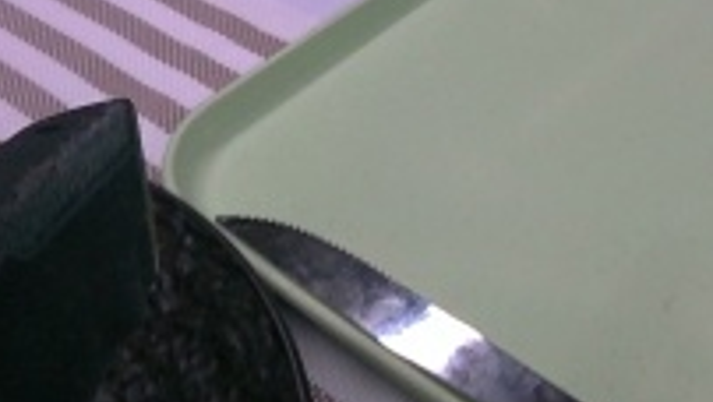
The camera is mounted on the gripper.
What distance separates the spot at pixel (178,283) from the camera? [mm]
175 mm.
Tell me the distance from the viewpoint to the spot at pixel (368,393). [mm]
176 mm.
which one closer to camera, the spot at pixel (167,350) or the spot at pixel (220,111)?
The spot at pixel (167,350).
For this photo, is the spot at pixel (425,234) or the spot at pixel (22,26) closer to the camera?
The spot at pixel (425,234).
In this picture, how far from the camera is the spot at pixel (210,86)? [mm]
255 mm.
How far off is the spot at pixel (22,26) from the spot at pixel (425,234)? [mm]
177 mm.
